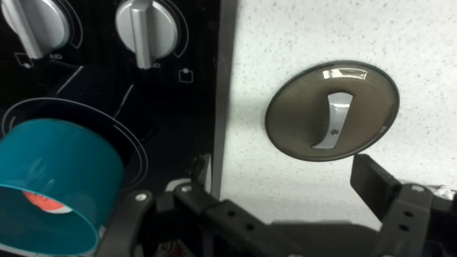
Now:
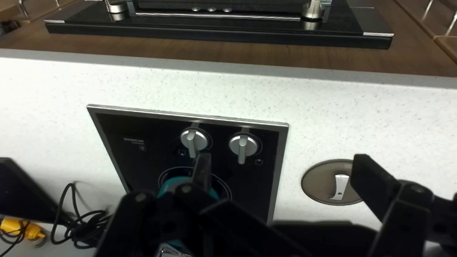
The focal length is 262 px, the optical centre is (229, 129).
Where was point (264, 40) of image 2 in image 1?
out of view
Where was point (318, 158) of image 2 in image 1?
[299, 62]
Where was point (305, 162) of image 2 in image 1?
[274, 72]
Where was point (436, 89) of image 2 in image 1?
out of view
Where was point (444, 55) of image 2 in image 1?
out of view
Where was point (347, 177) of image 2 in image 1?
[348, 99]
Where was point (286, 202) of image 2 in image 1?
[240, 163]
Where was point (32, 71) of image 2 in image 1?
out of view
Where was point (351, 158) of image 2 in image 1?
[358, 58]
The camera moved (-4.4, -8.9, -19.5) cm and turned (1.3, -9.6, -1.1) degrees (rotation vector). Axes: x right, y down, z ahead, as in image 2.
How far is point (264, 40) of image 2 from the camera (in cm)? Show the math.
In image 1: out of view, so can't triangulate
Depth by eye: about 41.0 cm
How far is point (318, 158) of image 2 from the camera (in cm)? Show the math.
In image 1: (299, 62)
Lens distortion: small
With the camera's turn undone = (299, 62) rotated by (-1.3, 9.6, 1.1) degrees = (349, 66)
Shift in y = 66 - 158 = -92 px
Pixels from centre = 66 - 129 = -63 px
Depth = (focal length * move down - pixels from centre * move ahead) / shift = (262 * (-8.9) - (-63) * (-19.5)) / (-92) = (-2331.8 - 1228.5) / (-92) = -3560.3 / (-92) = 38.7 cm
